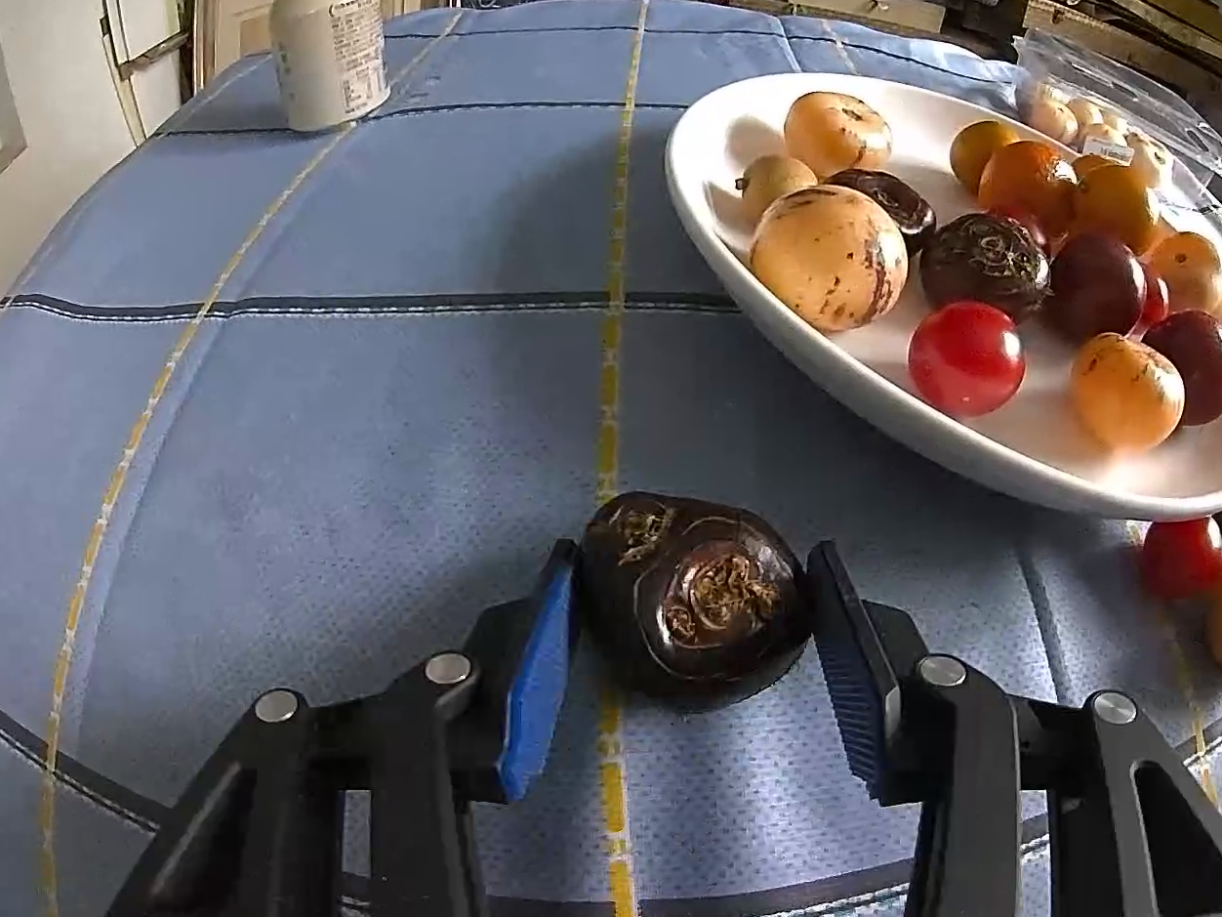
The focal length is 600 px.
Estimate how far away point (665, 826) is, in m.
0.095
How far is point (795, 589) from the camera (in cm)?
10.8
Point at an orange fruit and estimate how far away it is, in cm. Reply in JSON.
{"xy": [1028, 177], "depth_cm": 19.9}
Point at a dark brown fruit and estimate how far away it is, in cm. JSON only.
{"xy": [697, 613], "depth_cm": 10.1}
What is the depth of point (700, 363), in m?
0.171
